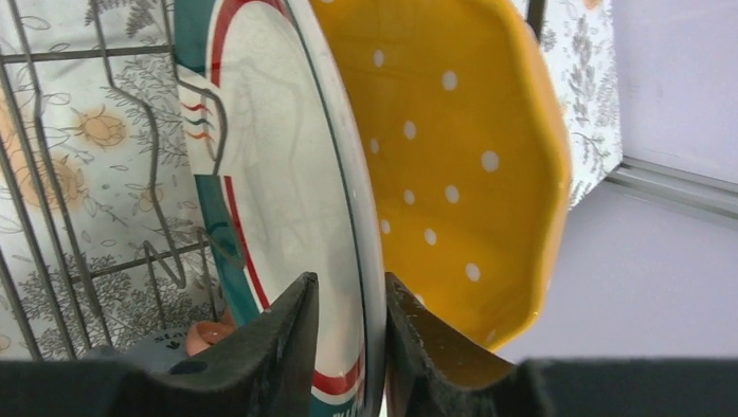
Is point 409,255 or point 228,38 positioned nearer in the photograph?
point 228,38

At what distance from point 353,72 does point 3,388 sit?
21.0 cm

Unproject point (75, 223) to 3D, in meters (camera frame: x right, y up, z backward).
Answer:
(-0.161, -0.008, -0.242)

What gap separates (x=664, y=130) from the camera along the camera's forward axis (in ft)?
1.636

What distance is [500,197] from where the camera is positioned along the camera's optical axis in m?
0.170

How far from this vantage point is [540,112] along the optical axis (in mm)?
141

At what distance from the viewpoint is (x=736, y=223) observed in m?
0.466

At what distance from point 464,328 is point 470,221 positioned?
48mm

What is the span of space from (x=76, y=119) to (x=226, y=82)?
0.091 m

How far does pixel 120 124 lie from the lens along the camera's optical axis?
0.786 feet

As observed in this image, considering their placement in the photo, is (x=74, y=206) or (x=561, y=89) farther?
(x=561, y=89)

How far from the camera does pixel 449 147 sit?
18.9 centimetres

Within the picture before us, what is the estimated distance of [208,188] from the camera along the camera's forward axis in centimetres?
25.7

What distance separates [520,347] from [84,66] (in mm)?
432

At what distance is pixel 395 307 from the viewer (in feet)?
0.350

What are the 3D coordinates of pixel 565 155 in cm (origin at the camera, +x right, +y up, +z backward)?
(6.0, 1.6, -14.2)

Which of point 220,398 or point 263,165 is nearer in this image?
point 220,398

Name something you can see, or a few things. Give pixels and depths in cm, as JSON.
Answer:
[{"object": "patterned plate", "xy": [277, 177], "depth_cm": 18.9}, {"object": "yellow dotted dish", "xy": [446, 145], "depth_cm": 19.0}]
